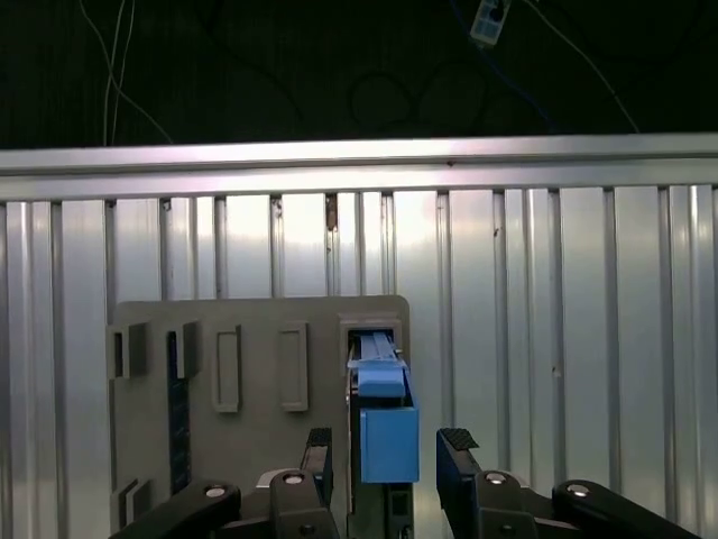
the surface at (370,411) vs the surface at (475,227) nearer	The surface at (370,411).
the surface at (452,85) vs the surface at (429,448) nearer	The surface at (429,448).
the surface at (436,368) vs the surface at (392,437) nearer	The surface at (392,437).
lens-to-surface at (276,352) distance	31 centimeters.
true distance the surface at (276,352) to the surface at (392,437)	16 centimeters.
